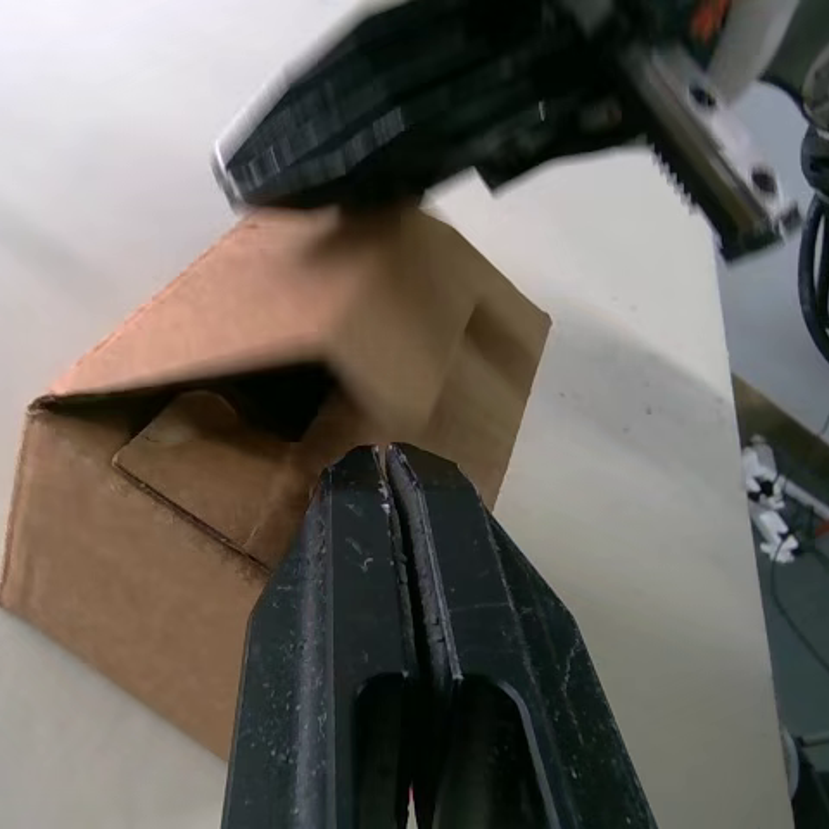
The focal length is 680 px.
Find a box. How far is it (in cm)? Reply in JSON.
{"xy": [320, 335], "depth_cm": 10.6}
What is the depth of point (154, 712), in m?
0.123
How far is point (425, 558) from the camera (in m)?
0.067
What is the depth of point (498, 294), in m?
0.154
